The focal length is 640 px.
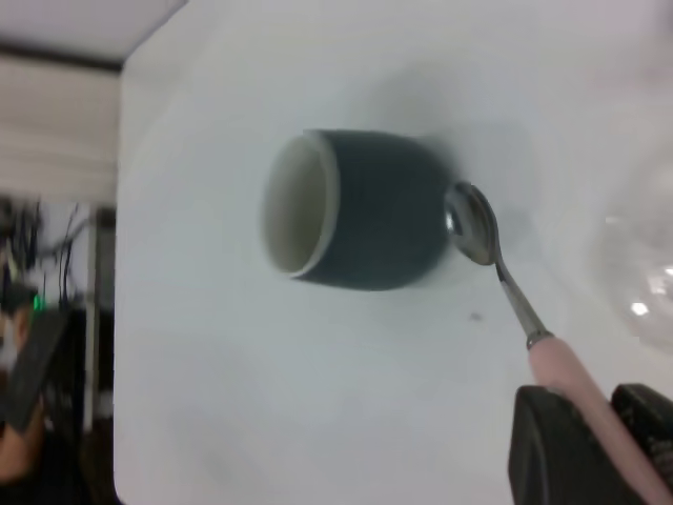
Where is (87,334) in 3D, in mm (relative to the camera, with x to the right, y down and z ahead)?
(-478, 149, 1268)

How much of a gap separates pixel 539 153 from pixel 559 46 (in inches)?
2.05

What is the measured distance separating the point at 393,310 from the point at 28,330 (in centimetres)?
129.3

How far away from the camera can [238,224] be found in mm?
595

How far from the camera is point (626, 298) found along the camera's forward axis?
282 mm

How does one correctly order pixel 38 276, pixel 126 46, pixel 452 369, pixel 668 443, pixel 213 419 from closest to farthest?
pixel 668 443
pixel 452 369
pixel 213 419
pixel 126 46
pixel 38 276

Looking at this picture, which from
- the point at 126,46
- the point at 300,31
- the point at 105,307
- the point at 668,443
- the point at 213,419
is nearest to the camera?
the point at 668,443

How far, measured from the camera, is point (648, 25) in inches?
11.04

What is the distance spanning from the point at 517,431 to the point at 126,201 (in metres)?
0.815

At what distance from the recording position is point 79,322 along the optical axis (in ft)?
4.211

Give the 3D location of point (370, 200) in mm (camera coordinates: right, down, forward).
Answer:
(20, -29, 320)

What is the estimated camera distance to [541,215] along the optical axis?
12.60 inches

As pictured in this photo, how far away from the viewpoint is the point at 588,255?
0.298m

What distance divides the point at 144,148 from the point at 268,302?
1.230ft

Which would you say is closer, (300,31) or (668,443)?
(668,443)

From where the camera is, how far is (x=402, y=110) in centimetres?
40.9

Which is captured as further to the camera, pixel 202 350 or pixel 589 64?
pixel 202 350

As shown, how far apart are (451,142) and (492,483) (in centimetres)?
19.0

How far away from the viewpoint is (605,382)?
0.950 feet

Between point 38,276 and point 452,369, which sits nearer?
point 452,369

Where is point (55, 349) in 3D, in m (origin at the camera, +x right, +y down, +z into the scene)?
(-0.539, 0.179, 1.264)

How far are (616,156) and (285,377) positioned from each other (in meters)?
0.315

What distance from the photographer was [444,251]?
0.367m
